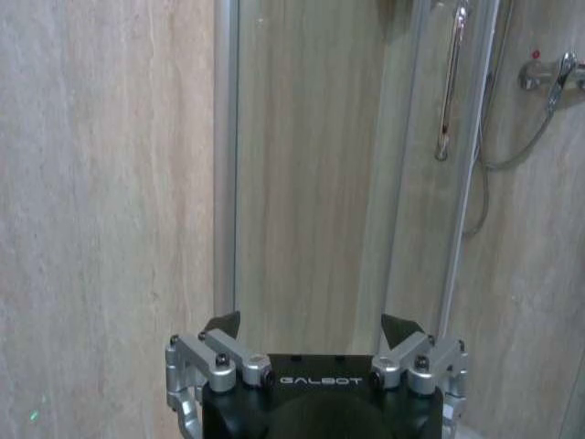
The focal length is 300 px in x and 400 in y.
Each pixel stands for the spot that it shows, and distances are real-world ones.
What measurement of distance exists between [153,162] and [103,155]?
0.076 m

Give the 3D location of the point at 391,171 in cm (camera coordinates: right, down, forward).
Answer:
(13.8, -5.9, 43.0)

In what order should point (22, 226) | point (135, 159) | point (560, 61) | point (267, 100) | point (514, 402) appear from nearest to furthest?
1. point (22, 226)
2. point (135, 159)
3. point (267, 100)
4. point (560, 61)
5. point (514, 402)

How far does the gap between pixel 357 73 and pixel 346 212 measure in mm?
353

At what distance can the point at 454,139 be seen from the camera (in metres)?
0.394

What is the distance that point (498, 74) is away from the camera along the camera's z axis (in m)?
0.946

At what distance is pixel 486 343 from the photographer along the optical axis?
1022mm

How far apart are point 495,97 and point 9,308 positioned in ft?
4.071

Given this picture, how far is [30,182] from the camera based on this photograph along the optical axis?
386 mm

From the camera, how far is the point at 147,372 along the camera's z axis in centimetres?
56.6

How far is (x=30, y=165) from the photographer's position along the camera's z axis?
383 mm

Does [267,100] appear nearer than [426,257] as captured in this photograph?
No

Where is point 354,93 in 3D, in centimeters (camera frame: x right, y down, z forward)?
(18.9, -32.7, 97.6)

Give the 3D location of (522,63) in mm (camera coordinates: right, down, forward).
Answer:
(701, -378, 911)

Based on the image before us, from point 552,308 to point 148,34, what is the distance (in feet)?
3.941

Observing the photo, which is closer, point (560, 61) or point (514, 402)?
point (560, 61)

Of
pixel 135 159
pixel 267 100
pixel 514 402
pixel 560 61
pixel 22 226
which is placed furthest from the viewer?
pixel 514 402

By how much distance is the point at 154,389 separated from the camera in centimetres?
58.3

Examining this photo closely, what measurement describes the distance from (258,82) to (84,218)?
0.367 m

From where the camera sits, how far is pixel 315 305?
97.6 cm

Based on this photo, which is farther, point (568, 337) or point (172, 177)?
point (568, 337)

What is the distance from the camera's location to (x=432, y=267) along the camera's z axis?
1.411 feet

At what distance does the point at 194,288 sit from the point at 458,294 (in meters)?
0.866
